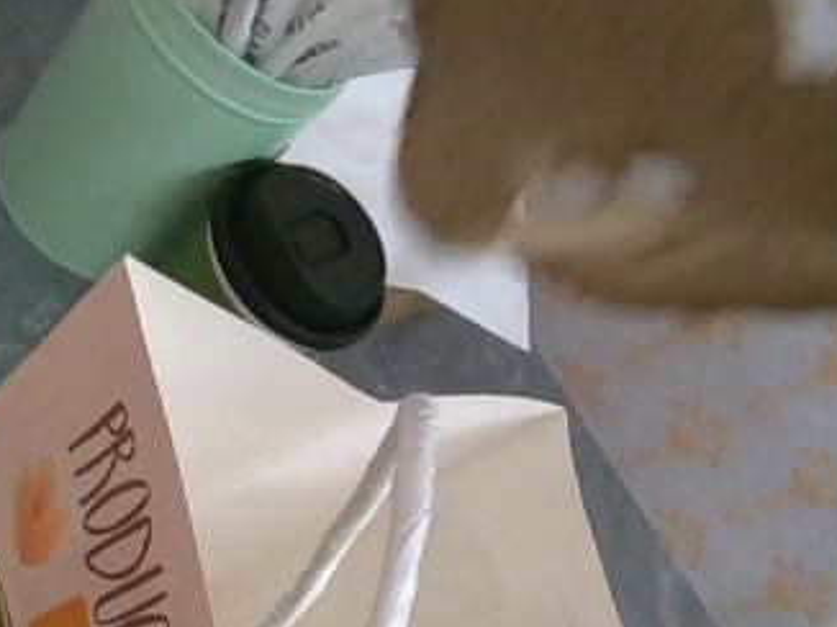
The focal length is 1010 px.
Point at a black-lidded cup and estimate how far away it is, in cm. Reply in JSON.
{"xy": [304, 260], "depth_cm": 41.8}
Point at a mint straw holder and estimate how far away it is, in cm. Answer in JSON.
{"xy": [132, 127], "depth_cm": 42.3}
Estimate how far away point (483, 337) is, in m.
0.695
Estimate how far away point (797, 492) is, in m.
0.727
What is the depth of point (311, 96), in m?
0.411
